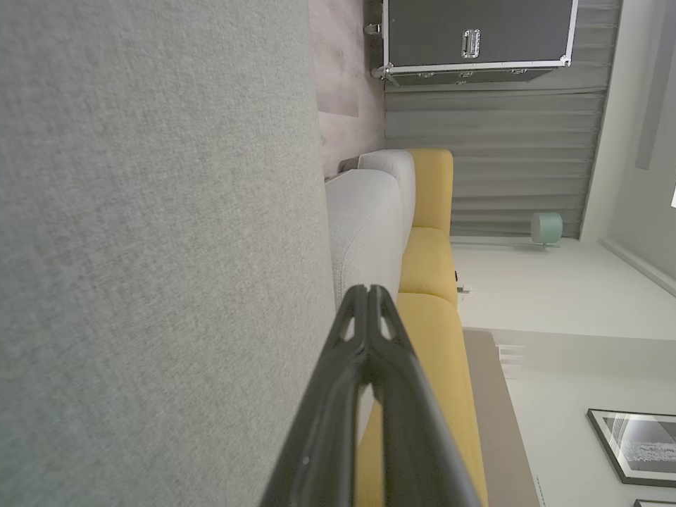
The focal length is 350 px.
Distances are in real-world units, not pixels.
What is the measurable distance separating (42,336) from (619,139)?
4.062 meters

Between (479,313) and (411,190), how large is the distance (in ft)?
2.923

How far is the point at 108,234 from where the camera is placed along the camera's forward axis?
0.419ft

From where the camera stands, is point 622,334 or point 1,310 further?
point 622,334

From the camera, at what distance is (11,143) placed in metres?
0.100

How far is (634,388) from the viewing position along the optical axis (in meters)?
1.727

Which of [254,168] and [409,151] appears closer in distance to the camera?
[254,168]

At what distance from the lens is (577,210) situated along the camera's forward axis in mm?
3292

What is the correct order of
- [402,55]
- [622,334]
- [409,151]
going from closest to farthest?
1. [622,334]
2. [402,55]
3. [409,151]

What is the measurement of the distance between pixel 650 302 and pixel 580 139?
174.9 cm

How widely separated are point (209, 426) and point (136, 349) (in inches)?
2.72

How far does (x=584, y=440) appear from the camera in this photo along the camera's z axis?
4.768ft

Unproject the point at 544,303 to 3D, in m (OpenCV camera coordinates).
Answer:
(1.370, 0.332, 2.152)

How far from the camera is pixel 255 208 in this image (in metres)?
0.225

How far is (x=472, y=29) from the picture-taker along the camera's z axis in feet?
6.847

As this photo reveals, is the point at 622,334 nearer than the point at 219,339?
No

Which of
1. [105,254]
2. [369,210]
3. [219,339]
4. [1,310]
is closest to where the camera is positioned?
[1,310]

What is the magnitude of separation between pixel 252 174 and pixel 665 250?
3.389m

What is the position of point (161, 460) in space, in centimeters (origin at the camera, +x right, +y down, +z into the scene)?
(-7.8, 9.2, 15.2)

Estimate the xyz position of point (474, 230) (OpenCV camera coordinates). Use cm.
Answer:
(146.9, -24.9, 360.9)

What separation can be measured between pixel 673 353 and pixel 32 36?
2604 millimetres

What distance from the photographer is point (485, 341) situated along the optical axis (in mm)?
1821

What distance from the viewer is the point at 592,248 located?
310.6cm
